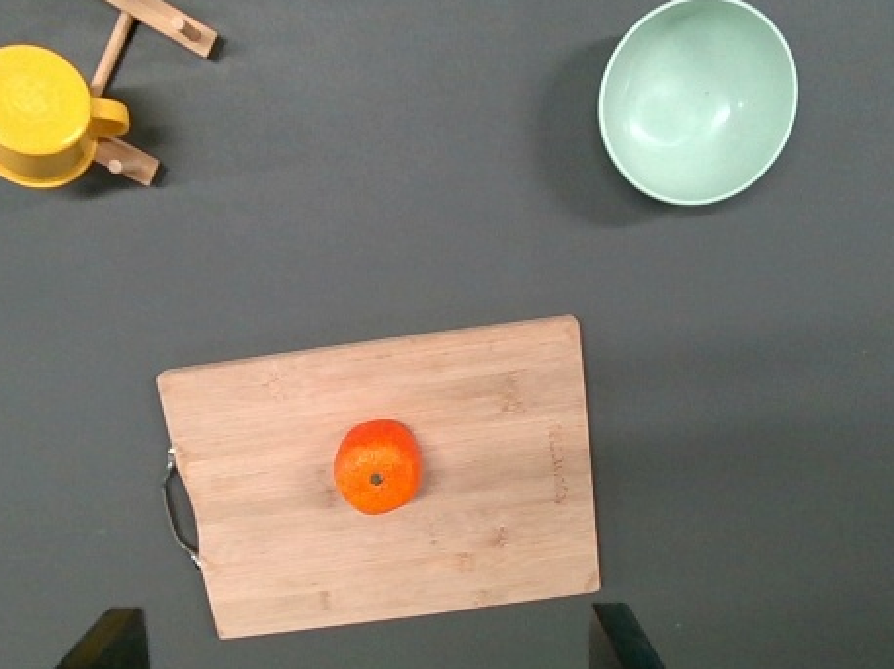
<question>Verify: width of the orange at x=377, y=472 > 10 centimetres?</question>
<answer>Nope.</answer>
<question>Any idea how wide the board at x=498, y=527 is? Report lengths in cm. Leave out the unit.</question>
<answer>32.4</answer>
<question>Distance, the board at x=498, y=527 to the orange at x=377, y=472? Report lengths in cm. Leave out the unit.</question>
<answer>13.3</answer>
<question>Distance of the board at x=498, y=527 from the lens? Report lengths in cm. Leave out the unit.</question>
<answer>62.6</answer>
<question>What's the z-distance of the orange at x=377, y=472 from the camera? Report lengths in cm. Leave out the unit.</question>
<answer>55.2</answer>
